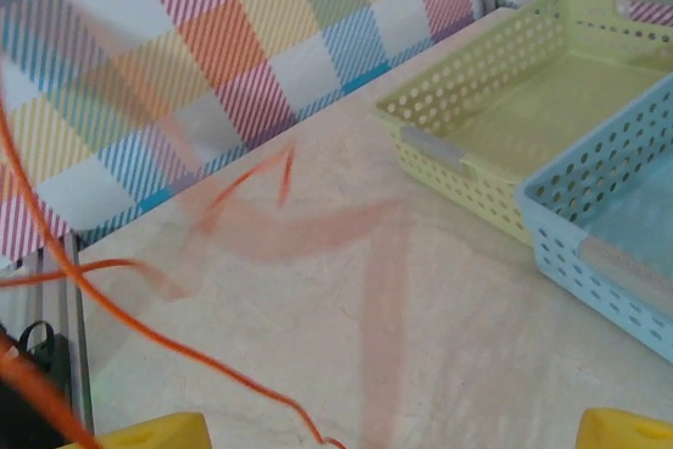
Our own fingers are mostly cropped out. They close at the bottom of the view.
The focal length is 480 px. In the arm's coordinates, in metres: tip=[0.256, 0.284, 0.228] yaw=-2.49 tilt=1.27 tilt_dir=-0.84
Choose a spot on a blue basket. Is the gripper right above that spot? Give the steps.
Blue basket: pixel (654, 217)
Going straight down, the gripper lands: below the picture
Gap right in the picture ≈ 0.162 m
Gap up in the picture ≈ 0.246 m
Picture right, in the arm's axes = (cos(yaw), sin(yaw)) = (cos(-2.49), sin(-2.49)) = (-0.795, -0.606)
Picture up, in the arm's axes = (-sin(yaw), cos(yaw)) = (0.606, -0.795)
Move = gap right × picture right + gap up × picture up = 0.162 × (-0.795, -0.606) + 0.246 × (0.606, -0.795) = (0.020, -0.294) m
Target = tip + move = (0.256, 0.284) + (0.020, -0.294) = (0.276, -0.010) m
Length of the move = √(0.020² + (-0.294)²) = 0.295 m
Lined up (within 0.02 m)? 0.295 ≥ 0.02, so no
